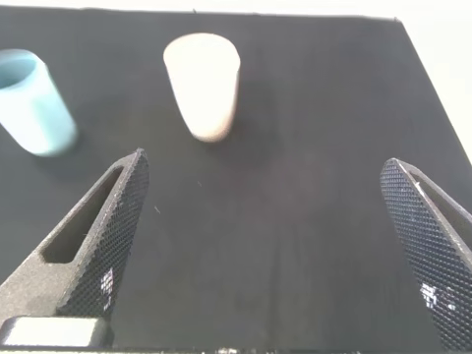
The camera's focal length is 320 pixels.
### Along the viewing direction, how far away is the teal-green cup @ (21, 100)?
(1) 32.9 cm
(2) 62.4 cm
(1) 32.9 cm

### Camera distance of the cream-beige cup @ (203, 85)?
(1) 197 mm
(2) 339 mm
(2) 339 mm

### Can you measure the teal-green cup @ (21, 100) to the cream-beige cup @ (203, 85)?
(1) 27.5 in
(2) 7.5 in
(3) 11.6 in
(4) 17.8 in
(2) 7.5 in

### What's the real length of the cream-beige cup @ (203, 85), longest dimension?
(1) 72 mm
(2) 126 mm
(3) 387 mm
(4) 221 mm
(2) 126 mm

